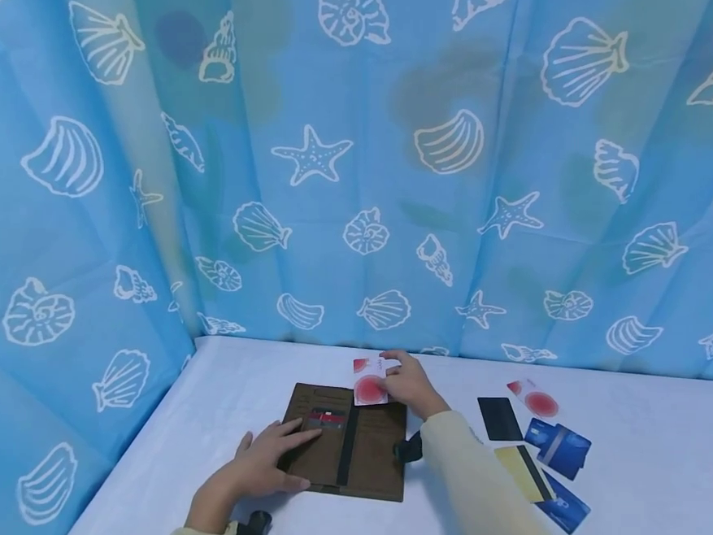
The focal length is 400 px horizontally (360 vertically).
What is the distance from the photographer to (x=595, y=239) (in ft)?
1.888

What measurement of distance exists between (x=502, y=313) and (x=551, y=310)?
79 mm

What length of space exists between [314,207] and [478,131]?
25.8 centimetres

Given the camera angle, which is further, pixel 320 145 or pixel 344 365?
pixel 344 365

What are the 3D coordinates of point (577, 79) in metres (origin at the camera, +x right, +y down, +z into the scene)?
(0.261, -0.247, 0.462)

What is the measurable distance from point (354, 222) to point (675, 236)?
19.05 inches

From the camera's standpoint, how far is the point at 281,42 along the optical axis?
1.555 ft

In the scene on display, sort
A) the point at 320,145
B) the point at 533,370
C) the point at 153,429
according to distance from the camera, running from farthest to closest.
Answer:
the point at 533,370 > the point at 153,429 > the point at 320,145

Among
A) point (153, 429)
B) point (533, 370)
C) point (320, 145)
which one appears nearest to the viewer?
point (320, 145)

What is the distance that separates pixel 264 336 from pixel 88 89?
513mm

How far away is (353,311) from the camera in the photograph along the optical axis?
732 mm

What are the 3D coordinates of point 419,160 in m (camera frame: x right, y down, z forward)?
(0.086, -0.164, 0.550)

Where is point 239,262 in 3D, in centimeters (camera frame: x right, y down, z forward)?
(-19.9, -1.0, 69.9)

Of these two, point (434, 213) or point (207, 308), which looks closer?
point (434, 213)

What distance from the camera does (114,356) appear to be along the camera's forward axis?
1.902 feet

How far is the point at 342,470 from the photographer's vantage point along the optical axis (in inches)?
22.36

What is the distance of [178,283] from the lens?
0.753 m

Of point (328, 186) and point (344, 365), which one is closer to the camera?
point (328, 186)

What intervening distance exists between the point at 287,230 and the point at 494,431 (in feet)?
1.544

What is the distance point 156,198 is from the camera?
0.658m

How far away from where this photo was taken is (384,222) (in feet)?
2.071

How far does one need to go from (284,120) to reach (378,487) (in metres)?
0.557

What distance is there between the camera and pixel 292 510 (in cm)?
51.9
